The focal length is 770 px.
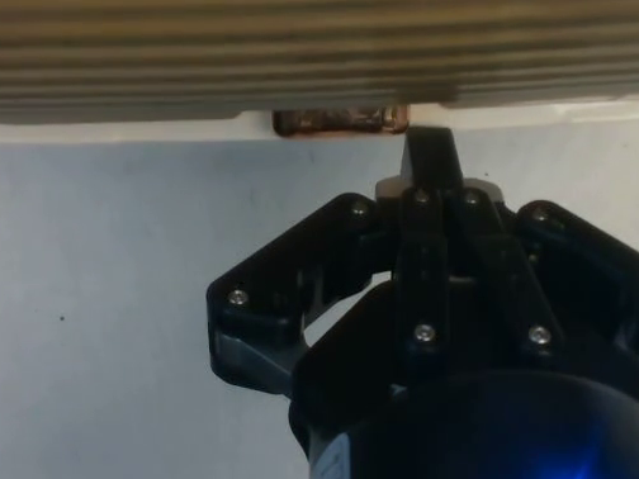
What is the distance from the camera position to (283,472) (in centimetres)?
48.0

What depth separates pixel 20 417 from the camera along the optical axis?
18.64 inches

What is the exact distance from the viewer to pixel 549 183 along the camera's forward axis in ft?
1.298

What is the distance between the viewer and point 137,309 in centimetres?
43.9

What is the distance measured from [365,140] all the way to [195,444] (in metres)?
0.220

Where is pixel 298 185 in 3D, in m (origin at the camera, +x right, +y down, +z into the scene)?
(-0.011, -0.028, 0.405)

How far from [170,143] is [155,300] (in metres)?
0.093

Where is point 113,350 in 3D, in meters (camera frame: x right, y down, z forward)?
(-0.120, 0.065, 0.451)

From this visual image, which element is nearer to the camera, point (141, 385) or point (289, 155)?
point (289, 155)

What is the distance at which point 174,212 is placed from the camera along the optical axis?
414mm

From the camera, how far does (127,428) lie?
0.473m

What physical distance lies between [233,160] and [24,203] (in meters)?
0.116

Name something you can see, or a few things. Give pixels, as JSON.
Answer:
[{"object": "small brown handle", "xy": [341, 119]}]

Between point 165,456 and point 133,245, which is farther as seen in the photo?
point 165,456

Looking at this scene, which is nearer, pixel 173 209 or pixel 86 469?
pixel 173 209

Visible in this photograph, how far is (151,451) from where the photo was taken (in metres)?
0.479

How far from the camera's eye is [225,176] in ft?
1.330

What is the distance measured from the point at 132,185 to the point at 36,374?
0.138m
